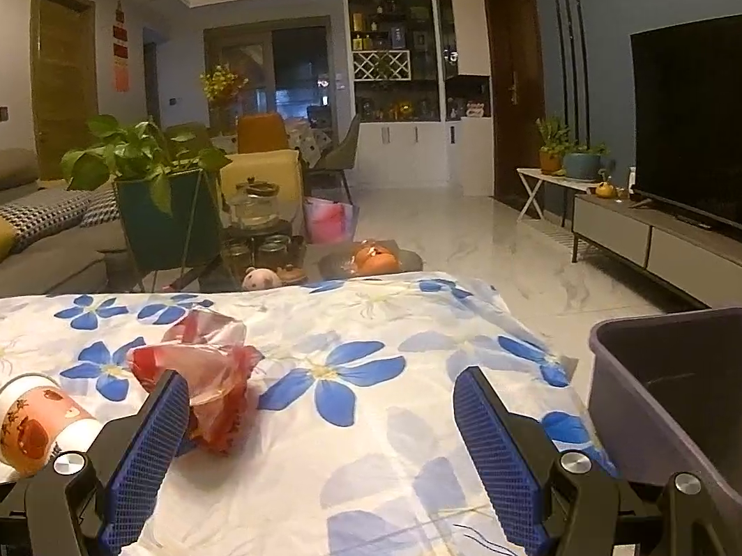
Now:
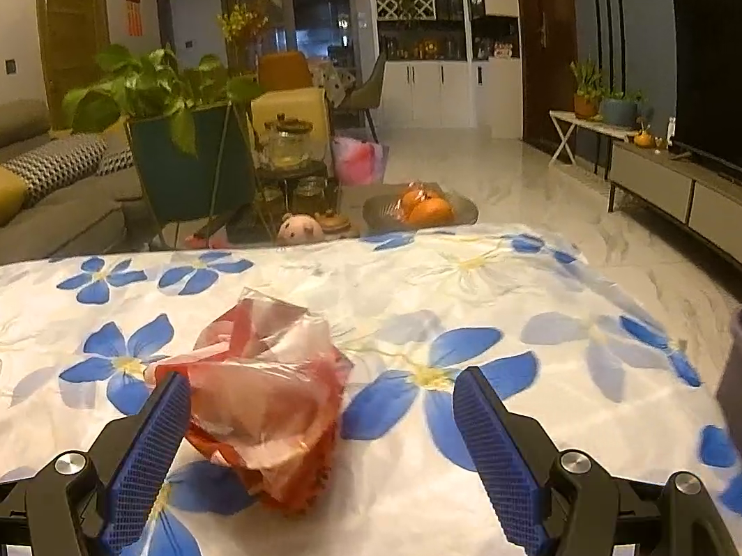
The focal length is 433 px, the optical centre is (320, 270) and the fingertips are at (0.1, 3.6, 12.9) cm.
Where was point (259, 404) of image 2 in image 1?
[195, 371]
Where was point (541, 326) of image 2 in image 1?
[417, 340]
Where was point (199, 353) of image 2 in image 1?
[162, 345]
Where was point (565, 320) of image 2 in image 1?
[439, 337]
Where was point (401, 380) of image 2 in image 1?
[303, 374]
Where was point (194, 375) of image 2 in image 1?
[158, 355]
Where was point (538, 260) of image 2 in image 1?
[437, 296]
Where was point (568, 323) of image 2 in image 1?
[440, 339]
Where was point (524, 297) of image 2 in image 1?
[412, 322]
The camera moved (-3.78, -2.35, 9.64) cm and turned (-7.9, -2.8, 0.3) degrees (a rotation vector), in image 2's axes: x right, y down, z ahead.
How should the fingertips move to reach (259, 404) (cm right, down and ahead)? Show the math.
In image 1: (195, 371)
Lens distortion: small
Corrected for the turn = (195, 371) rotated by (7.9, 2.8, -0.3) degrees = (220, 309)
Shift in y = 309 - 404 = -95 px
Pixels from centre = 309 - 270 = 39 px
Depth = (focal length * move down - pixels from centre * move ahead) / shift = (433 * (-2.35) - 39 * 9.64) / (-95) = (-1017.55 - 375.96) / (-95) = -1393.51 / (-95) = 14.7 cm
Right of the camera ~ -2.2 cm
Down from the camera ~ 4.8 cm
From the fingertips = (right, down, depth) - fingertips = (-2.2, 4.8, 14.7) - (0.1, 3.6, 12.9) = (-2.3, 1.2, 1.8) cm
Between the fingers? maybe
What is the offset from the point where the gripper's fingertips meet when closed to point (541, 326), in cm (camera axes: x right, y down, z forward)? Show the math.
In image 1: (417, 340)
Lens distortion: too large to triangulate
Depth ~ 22.9 cm
Right of the camera ~ 13.0 cm
Down from the camera ~ 3.3 cm
From the fingertips = (right, down, depth) - fingertips = (13.0, 3.3, 22.9) - (0.1, 3.6, 12.9) = (12.9, -0.3, 10.0) cm
Between the fingers? no
